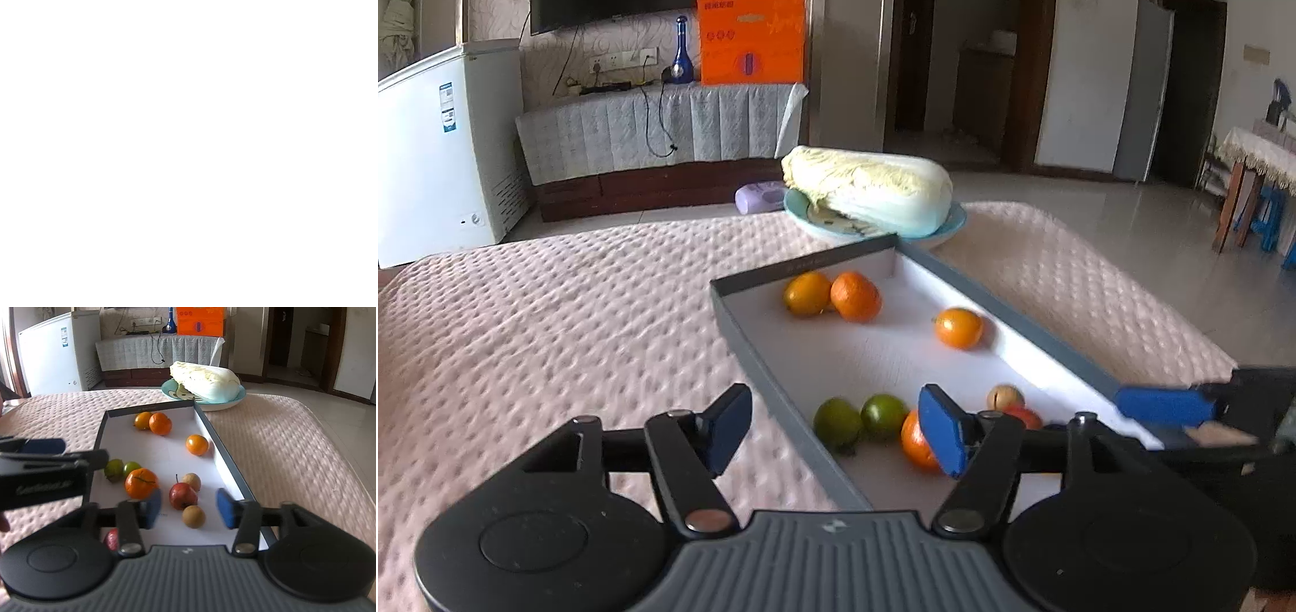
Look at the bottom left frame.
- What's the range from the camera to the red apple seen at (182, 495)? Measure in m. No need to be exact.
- 0.21 m
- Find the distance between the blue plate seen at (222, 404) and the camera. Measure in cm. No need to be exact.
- 39 cm
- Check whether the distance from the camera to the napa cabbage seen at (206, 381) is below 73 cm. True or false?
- True
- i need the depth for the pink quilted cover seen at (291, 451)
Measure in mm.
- 306 mm
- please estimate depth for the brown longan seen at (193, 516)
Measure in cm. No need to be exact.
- 17 cm
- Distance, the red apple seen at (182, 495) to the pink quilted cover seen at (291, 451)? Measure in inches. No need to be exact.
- 8 in
